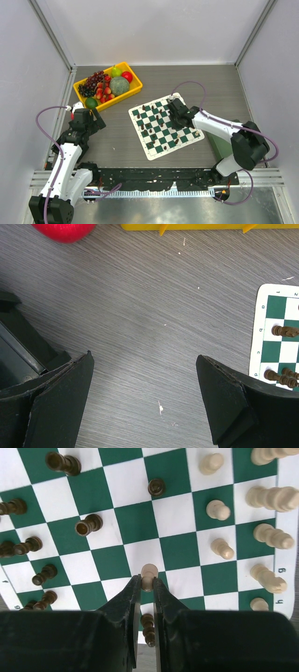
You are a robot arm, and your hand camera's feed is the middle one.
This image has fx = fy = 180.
**Question:** do i go right to grab the red fruit at 63,230?
**Answer:** Nope.

**Question:** How far ahead, along the approach direction, is the red fruit at 63,230 from the gripper fingers in centimeters? Just the number.
**Answer:** 11.4

